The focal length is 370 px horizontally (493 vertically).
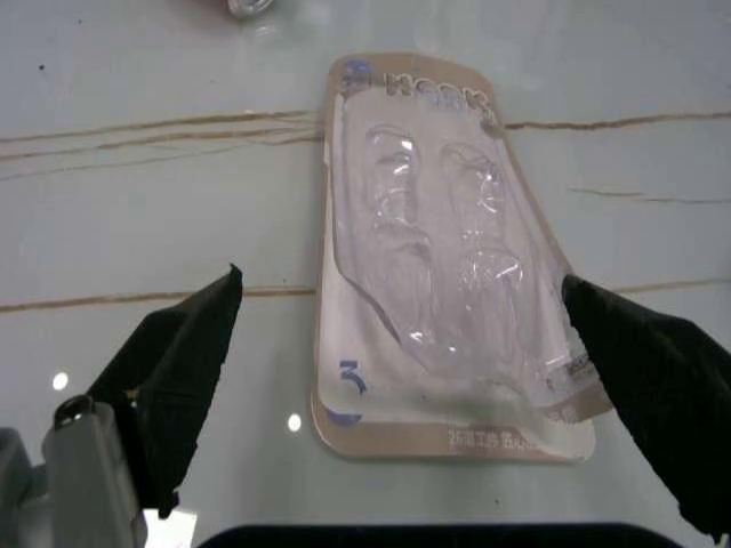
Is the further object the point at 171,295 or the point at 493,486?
the point at 171,295

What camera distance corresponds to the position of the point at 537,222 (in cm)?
18.6

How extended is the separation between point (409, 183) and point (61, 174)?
0.540ft

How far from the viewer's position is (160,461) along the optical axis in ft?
0.242

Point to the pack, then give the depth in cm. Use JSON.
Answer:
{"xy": [441, 250], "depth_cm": 17.1}

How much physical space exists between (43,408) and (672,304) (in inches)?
10.06

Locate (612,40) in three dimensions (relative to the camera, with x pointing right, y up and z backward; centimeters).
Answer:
(19.7, 14.0, -28.9)

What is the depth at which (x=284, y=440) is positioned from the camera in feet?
0.409

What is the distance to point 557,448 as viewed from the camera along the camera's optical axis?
133mm

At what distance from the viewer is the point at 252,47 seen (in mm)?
234

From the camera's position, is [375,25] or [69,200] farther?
[375,25]

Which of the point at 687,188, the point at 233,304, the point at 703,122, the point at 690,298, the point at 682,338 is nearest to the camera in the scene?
the point at 682,338

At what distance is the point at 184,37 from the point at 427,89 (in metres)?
0.155

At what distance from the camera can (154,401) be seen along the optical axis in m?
0.072

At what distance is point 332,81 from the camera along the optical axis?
0.736ft

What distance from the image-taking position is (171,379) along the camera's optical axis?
7.9 cm

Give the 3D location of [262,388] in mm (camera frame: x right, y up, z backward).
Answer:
(-36, -30, -132)

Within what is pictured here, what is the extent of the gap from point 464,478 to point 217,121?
0.175 meters
